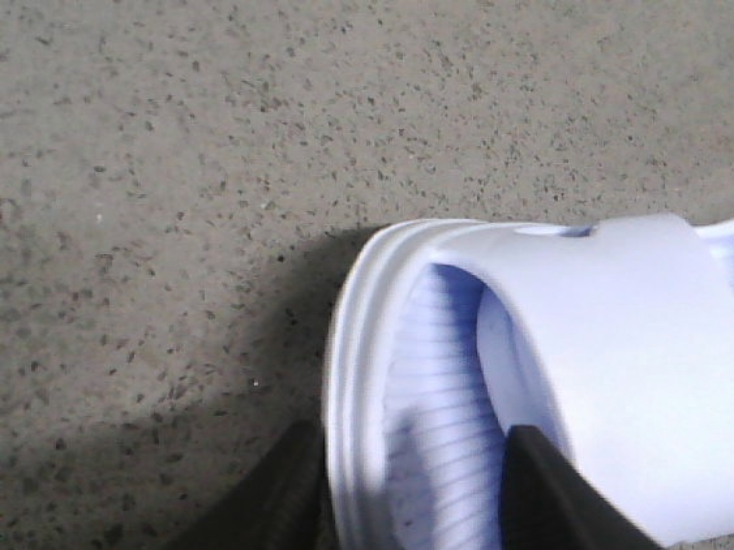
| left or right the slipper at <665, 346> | Right. |
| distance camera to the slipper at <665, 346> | 0.16 m. |
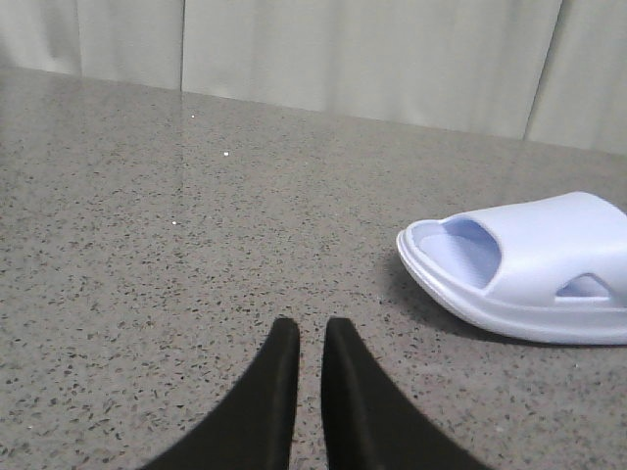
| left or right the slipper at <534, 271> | Right. |
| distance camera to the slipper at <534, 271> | 0.25 m. |
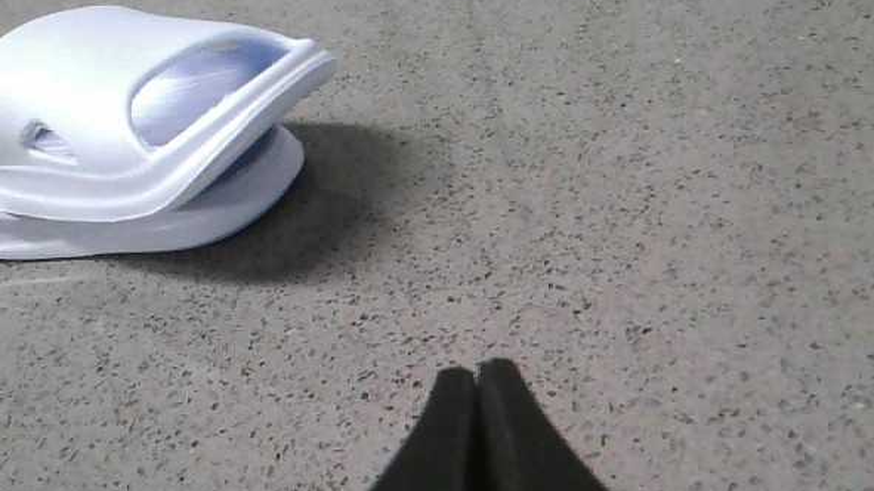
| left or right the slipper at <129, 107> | Left. |
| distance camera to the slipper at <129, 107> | 0.24 m. |
